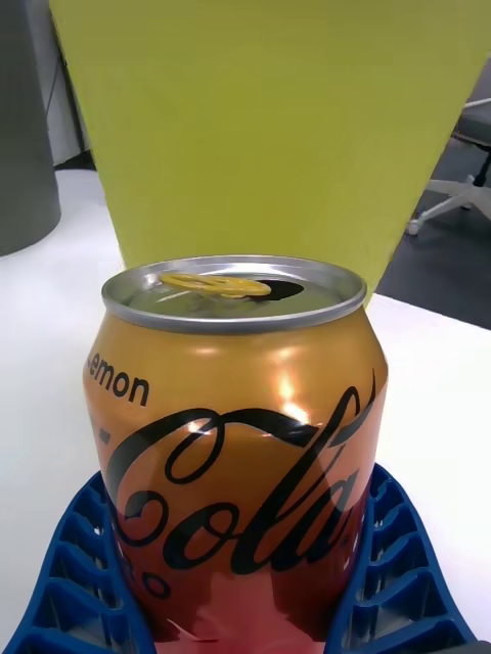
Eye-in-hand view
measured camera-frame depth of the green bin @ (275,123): 0.140 meters
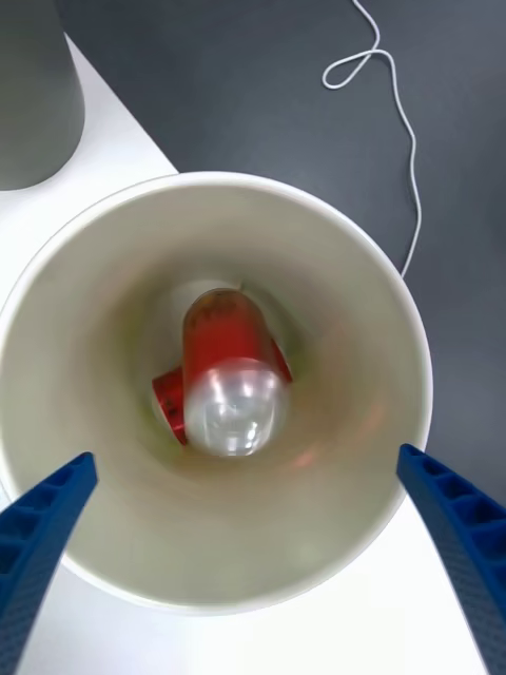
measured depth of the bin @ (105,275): 0.245 meters
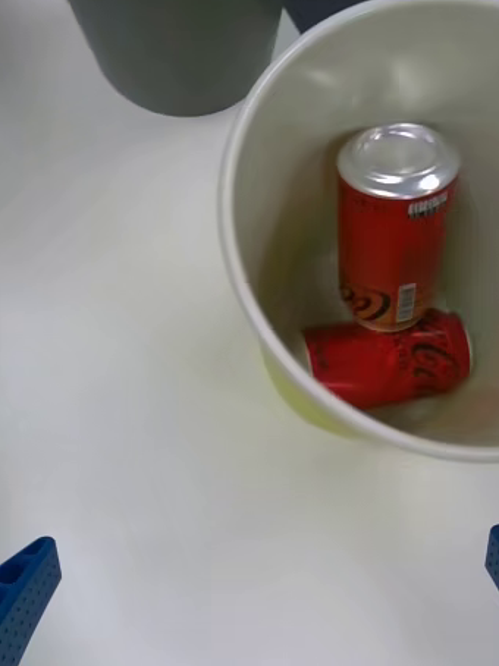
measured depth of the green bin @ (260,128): 0.263 meters
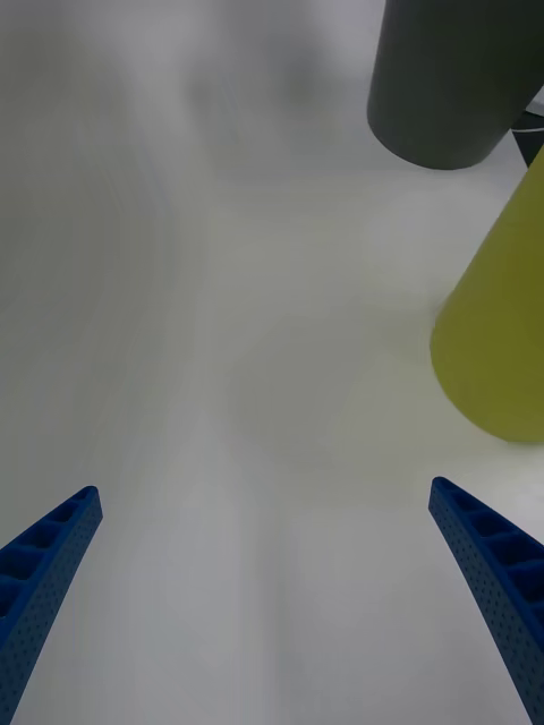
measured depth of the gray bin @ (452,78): 0.395 meters
